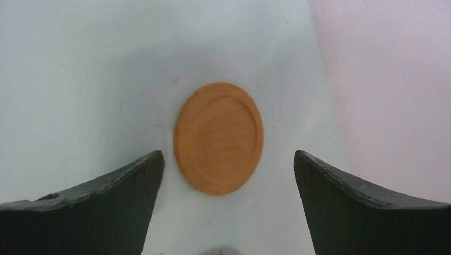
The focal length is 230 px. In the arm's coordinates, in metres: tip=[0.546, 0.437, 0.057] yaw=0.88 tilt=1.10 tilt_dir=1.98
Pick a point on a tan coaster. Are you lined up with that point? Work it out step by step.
Tan coaster: at (218, 135)
Where the gripper would land, going straight down: (200, 152)
Gap right in the picture ≈ 0.016 m
Gap up in the picture ≈ 0.012 m
Picture right, in the arm's axes = (cos(yaw), sin(yaw)) = (cos(0.88), sin(0.88)) = (0.637, 0.771)
Picture up, in the arm's axes = (-sin(yaw), cos(yaw)) = (-0.771, 0.637)
Move = gap right · picture right + gap up · picture up = 0.016 · (0.637, 0.771) + 0.012 · (-0.771, 0.637) = (0.001, 0.020) m
New position = tip + move = (0.546, 0.437) + (0.001, 0.020) = (0.547, 0.457) m
Length of the move = √(0.001² + 0.020²) = 0.02002 m
Lined up (within 0.02 m)? 0.02002 ≥ 0.02, so no
